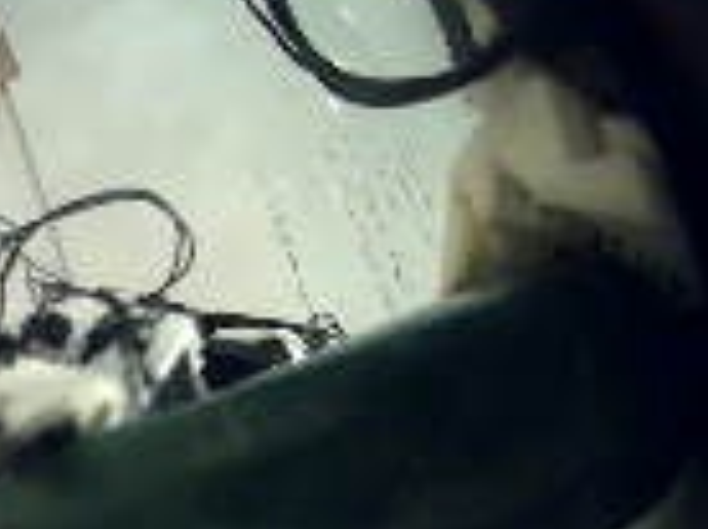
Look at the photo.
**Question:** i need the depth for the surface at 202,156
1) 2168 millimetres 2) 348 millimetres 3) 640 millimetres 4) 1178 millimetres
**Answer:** 4) 1178 millimetres

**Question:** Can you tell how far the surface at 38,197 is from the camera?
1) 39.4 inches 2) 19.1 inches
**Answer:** 1) 39.4 inches

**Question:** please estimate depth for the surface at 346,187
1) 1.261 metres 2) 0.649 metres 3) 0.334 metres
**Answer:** 1) 1.261 metres

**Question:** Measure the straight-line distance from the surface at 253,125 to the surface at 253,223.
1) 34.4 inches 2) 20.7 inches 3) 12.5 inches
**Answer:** 3) 12.5 inches

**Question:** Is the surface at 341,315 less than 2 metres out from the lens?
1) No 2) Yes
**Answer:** 2) Yes

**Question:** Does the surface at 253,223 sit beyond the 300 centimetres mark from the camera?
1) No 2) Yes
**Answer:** 1) No

